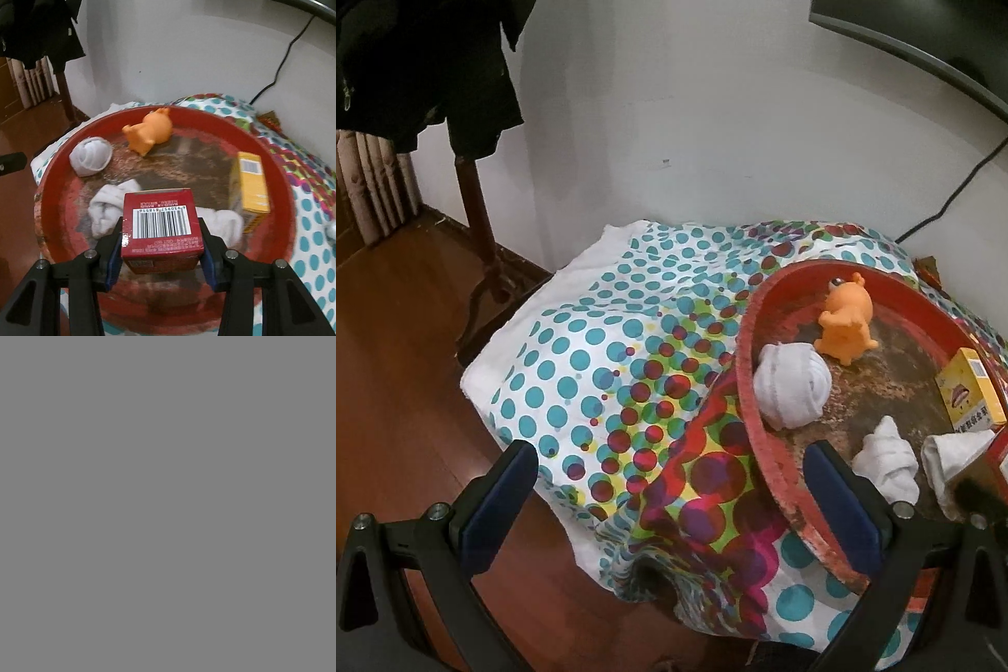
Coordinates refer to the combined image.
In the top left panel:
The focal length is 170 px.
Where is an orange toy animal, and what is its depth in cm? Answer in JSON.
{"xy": [148, 130], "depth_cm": 27.1}
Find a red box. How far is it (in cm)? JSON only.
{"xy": [162, 227], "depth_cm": 9.1}
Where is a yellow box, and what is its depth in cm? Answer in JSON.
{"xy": [251, 185], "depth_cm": 17.3}
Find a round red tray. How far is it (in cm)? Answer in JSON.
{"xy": [51, 177], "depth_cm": 20.2}
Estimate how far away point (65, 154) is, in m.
0.238
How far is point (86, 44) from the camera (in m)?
0.648
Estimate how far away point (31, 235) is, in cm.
71.8
